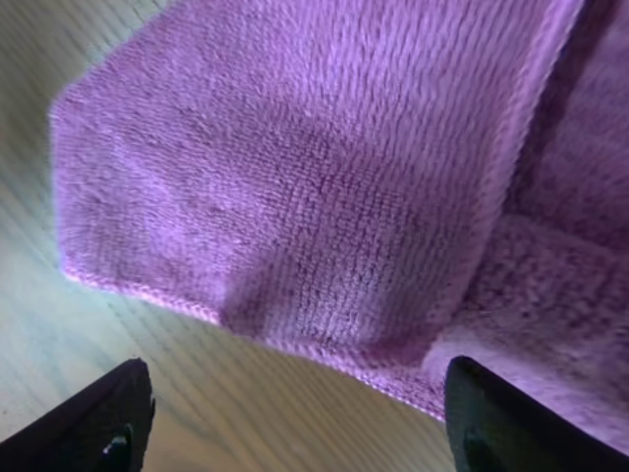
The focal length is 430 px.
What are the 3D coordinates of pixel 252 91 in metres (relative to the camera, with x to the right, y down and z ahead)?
(-0.016, -0.036, 0.106)

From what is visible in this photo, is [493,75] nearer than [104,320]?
Yes

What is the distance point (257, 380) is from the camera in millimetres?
170

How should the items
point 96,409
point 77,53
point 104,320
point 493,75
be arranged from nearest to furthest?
point 96,409, point 493,75, point 77,53, point 104,320

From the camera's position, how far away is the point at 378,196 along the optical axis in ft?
0.340

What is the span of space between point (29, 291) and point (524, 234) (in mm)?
193

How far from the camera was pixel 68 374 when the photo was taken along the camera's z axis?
0.197 metres

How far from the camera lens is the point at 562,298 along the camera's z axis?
0.104 m

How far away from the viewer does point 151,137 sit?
11.4 centimetres

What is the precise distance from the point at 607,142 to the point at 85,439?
12.5cm

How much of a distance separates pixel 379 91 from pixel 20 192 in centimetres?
14.2

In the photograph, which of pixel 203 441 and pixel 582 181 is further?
pixel 203 441

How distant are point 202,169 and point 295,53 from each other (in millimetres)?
38

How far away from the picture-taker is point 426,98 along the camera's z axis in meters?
0.097

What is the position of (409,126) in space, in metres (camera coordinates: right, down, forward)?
(0.022, -0.025, 0.099)

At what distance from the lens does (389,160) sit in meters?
0.102

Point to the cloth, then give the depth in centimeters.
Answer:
(309, 172), 10.6 centimeters

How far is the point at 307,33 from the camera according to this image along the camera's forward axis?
10.1 cm
